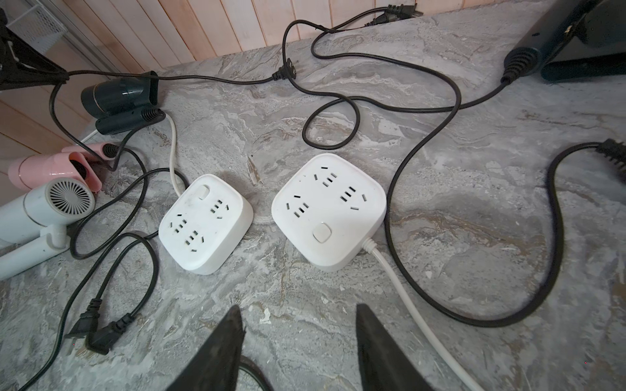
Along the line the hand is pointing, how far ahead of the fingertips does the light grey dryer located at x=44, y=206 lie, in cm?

21.1 centimeters

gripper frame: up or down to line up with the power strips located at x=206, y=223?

Down

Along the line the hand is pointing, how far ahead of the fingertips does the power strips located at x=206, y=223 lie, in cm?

14.8 centimeters

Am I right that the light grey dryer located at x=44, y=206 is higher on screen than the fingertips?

Yes

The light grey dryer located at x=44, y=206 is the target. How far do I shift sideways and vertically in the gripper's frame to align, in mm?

Left 376 millimeters and down 72 millimeters

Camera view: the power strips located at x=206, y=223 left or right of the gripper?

Left

